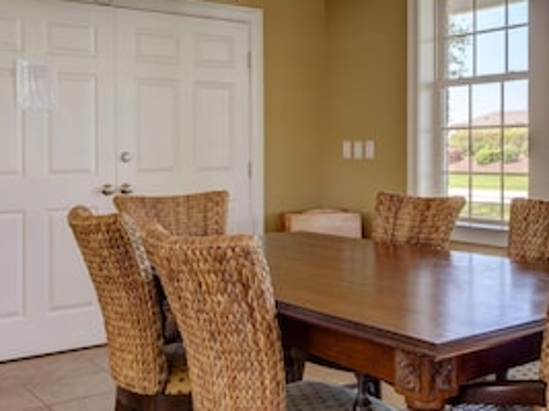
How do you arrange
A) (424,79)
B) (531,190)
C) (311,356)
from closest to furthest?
(311,356), (531,190), (424,79)

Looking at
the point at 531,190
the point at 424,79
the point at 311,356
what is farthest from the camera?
the point at 424,79

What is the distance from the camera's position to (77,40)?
4.37 metres

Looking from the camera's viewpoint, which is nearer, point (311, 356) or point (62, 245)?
point (311, 356)

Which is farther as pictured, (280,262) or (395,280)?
(280,262)

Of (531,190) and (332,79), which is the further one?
(332,79)

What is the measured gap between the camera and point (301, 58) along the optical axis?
513 centimetres

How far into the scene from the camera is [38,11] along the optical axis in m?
4.25

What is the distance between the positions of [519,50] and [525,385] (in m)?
2.83

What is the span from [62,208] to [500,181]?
247 cm

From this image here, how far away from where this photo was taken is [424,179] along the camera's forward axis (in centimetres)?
444

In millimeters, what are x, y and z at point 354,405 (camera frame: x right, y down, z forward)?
(212, 514, 1918)

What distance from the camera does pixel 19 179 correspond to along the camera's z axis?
429 cm

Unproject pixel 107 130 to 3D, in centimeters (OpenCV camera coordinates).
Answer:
(-94, -44, 449)

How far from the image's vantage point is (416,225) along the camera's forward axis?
9.95ft

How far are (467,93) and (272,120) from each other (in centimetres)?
143

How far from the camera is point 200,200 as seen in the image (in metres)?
3.38

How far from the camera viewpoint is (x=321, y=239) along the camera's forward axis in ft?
10.2

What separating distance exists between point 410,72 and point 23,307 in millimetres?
2561

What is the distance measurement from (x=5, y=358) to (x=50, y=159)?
3.58 feet

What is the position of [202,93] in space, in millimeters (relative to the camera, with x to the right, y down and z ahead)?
(-438, -718, 4793)

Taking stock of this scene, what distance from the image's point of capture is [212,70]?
15.8 ft

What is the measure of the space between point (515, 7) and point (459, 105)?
27.0 inches
